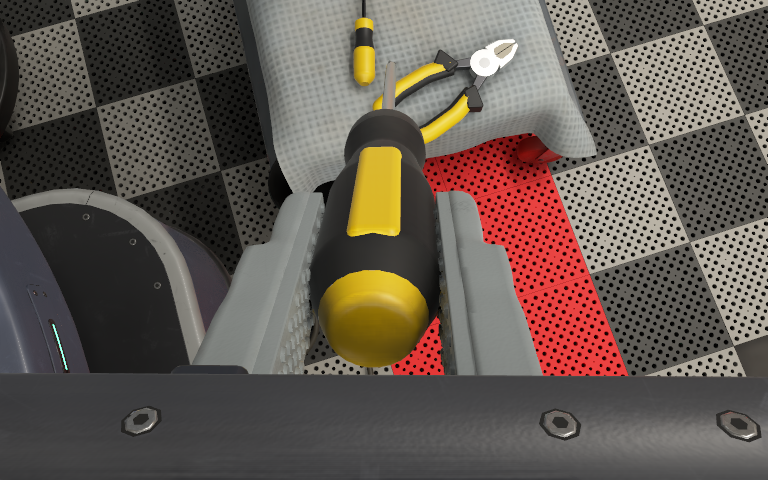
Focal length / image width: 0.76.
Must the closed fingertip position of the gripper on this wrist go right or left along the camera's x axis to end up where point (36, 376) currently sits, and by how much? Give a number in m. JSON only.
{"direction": "left", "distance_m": 0.045}

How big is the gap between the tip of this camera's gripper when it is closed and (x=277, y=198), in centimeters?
49.6

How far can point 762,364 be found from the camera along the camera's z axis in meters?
0.798

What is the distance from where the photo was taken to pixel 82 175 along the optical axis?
84.1 cm

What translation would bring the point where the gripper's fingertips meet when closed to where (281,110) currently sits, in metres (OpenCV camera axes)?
(-0.087, -0.106, 0.338)

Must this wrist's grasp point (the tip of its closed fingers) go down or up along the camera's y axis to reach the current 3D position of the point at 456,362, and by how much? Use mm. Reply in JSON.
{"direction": "down", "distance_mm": 25}

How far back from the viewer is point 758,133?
0.847m

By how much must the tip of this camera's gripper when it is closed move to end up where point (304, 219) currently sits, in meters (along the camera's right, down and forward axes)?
(-0.019, 0.000, -0.019)

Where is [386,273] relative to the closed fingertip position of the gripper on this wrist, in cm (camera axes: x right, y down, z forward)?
(0.2, 1.2, -4.3)

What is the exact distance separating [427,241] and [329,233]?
2.3 centimetres

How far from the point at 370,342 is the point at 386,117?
0.104 m

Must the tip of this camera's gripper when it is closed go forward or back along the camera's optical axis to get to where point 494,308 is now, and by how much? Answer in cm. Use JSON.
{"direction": "back", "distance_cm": 5.4}

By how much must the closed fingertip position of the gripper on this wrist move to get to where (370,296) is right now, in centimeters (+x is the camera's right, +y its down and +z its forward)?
(-0.2, 1.6, -4.6)

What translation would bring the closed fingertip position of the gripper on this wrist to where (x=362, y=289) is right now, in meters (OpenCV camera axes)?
(-0.003, 0.015, -0.046)

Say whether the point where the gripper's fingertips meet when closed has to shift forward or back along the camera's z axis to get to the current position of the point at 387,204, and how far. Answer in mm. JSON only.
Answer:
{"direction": "back", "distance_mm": 26}

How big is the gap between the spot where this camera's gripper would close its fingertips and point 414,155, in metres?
0.040

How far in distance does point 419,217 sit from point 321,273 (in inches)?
1.14

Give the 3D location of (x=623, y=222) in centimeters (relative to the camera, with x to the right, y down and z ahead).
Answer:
(33.7, -2.5, 82.4)

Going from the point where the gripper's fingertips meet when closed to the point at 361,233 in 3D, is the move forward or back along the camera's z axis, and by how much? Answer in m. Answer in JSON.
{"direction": "back", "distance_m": 0.036}

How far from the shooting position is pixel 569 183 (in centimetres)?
83.5
